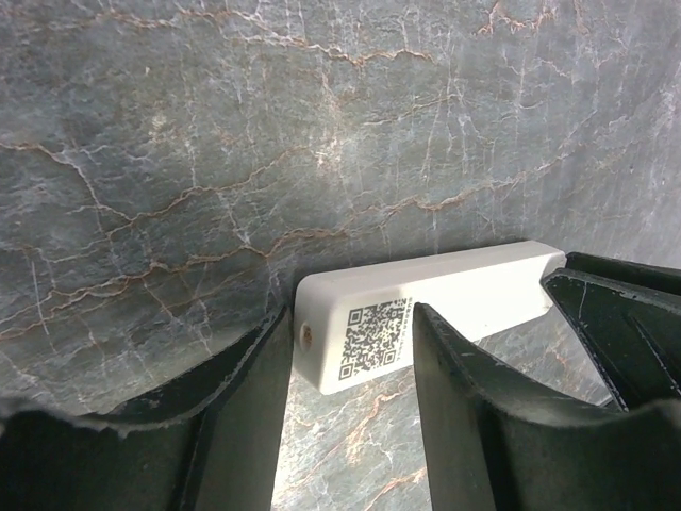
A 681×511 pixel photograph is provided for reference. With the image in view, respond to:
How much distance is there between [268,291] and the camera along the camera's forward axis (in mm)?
145

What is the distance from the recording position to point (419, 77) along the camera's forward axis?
152 mm

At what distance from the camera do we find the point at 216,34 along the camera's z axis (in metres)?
0.109

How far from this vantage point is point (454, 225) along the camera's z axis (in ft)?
0.632

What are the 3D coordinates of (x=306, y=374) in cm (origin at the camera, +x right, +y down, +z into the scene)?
(-1.1, 3.9, 15.0)

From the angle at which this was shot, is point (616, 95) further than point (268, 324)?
Yes

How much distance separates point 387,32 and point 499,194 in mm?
97

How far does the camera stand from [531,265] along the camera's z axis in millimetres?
209

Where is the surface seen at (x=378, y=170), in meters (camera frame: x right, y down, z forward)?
(0.013, -0.028, 0.155)

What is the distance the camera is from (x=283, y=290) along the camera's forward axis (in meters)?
0.148

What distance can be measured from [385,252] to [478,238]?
0.191ft

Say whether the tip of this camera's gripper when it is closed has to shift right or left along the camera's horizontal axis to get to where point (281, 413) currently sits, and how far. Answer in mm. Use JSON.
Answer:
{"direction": "left", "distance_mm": 19}

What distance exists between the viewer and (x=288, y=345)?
0.134 metres

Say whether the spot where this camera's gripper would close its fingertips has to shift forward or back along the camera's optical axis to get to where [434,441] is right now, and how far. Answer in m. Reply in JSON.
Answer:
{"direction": "back", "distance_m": 0.049}

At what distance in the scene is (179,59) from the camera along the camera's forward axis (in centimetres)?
10.6

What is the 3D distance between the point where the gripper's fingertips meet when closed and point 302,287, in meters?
0.017

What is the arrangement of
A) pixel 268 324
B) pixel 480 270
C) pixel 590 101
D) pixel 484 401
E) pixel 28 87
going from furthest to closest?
pixel 590 101
pixel 480 270
pixel 268 324
pixel 28 87
pixel 484 401

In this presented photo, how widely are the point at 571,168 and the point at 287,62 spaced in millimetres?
182

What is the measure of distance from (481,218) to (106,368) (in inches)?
6.12

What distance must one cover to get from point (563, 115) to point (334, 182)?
0.136 m

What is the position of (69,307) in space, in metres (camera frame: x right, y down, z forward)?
(-0.064, 0.012, 0.110)

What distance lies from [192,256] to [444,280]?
0.296 ft

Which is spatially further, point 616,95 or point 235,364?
point 616,95

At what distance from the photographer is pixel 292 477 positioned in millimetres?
185

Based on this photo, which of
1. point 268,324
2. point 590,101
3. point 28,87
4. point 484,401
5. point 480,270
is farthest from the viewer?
point 590,101

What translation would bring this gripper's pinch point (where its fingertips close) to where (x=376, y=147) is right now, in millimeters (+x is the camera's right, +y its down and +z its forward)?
(9, -54, 2)

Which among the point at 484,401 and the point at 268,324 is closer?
the point at 484,401
